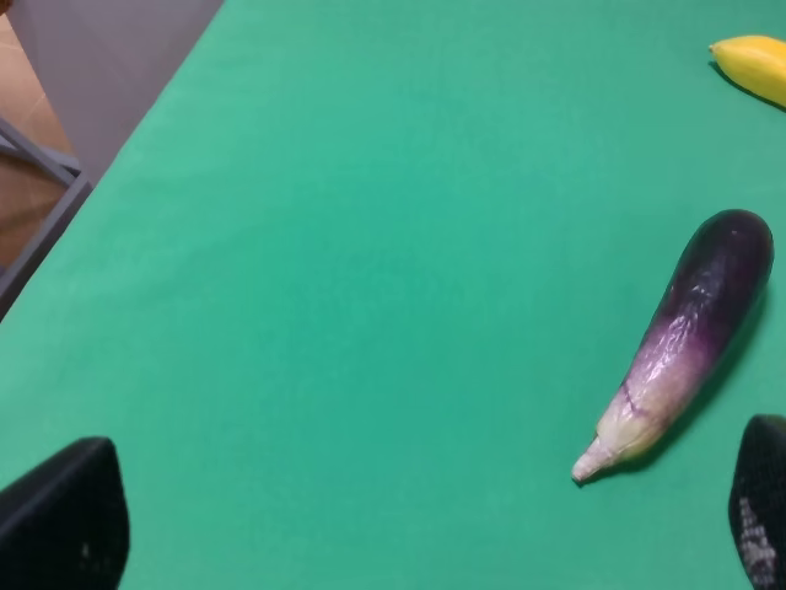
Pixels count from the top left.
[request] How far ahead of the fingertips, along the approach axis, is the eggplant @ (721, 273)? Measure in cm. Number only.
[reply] 23.3
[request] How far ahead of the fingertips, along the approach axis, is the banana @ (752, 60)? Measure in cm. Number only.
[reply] 38.6
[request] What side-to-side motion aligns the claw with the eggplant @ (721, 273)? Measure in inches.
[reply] right 6.0
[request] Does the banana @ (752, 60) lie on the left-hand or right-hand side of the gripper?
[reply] right
